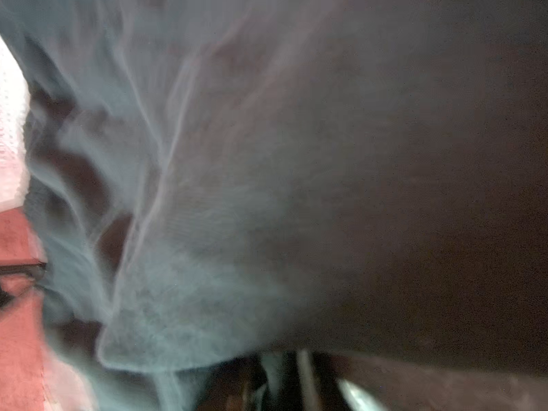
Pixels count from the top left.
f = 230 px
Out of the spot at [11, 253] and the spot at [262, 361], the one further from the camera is the spot at [11, 253].
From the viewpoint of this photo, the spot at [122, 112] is 12.3 cm away.
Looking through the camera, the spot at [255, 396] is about 6.8 cm away.
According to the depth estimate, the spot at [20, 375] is 55.0 cm from the camera.
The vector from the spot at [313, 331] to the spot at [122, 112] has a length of 13.6 cm.
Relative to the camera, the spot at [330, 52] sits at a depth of 6.7 cm.
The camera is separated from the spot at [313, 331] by 7.4 cm.
